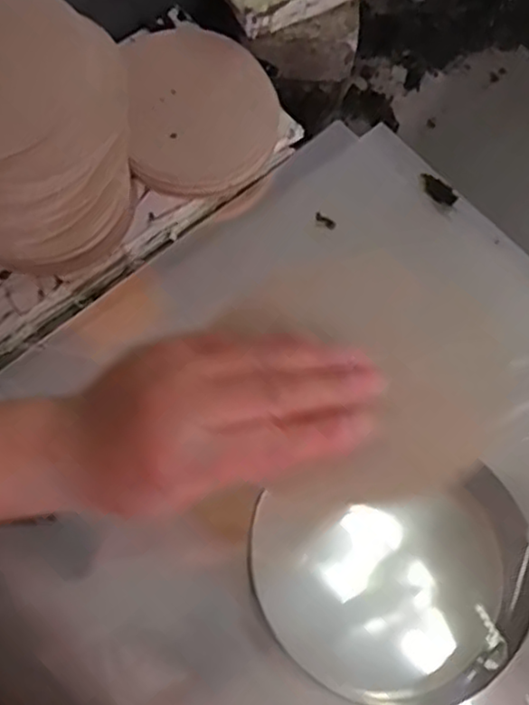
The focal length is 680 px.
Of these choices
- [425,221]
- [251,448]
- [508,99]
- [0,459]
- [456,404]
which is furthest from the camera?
[508,99]

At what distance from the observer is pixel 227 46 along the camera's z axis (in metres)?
0.593

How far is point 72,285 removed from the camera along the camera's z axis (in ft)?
1.740

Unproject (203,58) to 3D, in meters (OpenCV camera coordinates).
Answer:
(-0.054, -0.252, 0.590)

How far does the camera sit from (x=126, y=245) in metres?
0.548

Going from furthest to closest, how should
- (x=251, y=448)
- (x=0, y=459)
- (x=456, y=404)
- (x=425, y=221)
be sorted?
(x=425, y=221) → (x=456, y=404) → (x=0, y=459) → (x=251, y=448)

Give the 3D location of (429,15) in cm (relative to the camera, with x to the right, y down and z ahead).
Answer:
(15.5, -31.9, 67.4)

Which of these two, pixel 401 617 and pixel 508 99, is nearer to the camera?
pixel 401 617

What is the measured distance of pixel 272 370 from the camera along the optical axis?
275 mm

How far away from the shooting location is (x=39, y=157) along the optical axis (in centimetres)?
41.7

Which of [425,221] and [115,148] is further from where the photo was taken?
[425,221]

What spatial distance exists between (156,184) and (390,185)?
0.198m

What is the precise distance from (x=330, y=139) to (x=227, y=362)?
392 mm

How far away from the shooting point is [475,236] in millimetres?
574

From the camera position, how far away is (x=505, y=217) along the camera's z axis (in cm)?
58.9

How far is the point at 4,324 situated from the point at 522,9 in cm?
55.7

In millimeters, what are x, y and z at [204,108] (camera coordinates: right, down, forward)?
(-51, -204, 575)

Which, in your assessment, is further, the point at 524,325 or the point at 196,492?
the point at 524,325

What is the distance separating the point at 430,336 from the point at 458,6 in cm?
35.1

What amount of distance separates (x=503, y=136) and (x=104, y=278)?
37.3 cm

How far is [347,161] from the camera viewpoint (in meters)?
0.601

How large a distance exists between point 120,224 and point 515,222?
328 millimetres

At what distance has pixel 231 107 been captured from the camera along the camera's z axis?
57.6cm
